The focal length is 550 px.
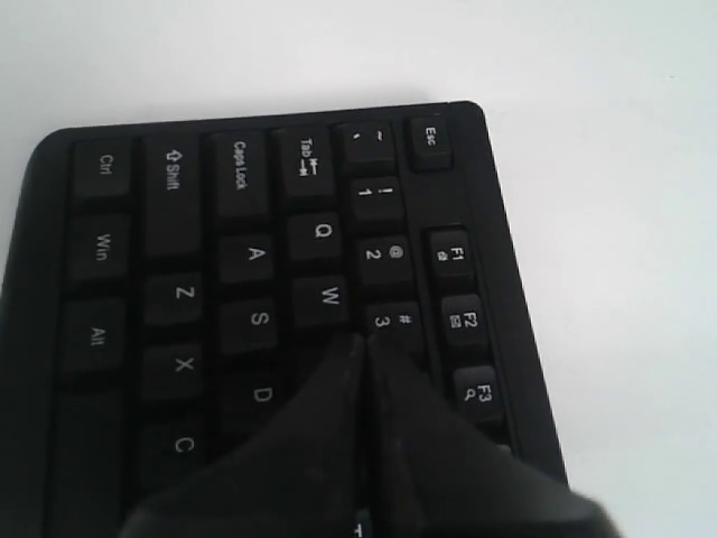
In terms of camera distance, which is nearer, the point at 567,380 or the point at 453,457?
the point at 453,457

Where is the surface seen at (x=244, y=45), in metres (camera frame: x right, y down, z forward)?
(-0.041, -0.072, 0.199)

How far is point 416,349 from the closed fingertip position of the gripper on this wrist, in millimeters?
29

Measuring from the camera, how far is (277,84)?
19.5cm

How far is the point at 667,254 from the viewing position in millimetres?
185

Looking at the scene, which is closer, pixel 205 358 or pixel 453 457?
pixel 453 457

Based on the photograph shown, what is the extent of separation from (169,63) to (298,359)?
11.8 cm

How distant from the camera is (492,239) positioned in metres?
0.160

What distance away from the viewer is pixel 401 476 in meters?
0.063

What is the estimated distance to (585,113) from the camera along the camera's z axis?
0.663 ft

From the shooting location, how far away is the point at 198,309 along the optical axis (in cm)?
14.5

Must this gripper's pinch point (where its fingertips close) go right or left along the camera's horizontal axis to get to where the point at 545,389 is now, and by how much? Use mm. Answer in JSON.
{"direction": "right", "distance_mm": 48}

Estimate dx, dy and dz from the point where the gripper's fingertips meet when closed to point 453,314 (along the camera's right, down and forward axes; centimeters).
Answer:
(2.4, -1.6, 2.8)

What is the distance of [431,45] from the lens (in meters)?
0.207

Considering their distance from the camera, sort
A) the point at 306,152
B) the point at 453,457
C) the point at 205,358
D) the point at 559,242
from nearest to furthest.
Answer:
the point at 453,457
the point at 205,358
the point at 306,152
the point at 559,242

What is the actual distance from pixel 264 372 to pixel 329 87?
106mm

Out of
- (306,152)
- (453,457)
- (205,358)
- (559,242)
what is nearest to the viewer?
(453,457)

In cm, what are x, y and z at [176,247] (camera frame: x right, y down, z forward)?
(-4.9, 0.0, 15.0)

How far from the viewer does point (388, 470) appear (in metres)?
0.066

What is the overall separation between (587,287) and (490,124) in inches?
2.57

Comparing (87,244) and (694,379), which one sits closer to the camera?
(87,244)

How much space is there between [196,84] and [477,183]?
10.2 centimetres

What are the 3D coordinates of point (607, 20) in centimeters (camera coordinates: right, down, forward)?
(9.8, -8.8, 21.8)

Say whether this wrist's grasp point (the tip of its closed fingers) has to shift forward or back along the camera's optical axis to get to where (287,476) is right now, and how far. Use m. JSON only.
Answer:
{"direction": "back", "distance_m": 0.058}

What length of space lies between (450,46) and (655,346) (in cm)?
12.5

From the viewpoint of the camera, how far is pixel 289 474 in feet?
0.206
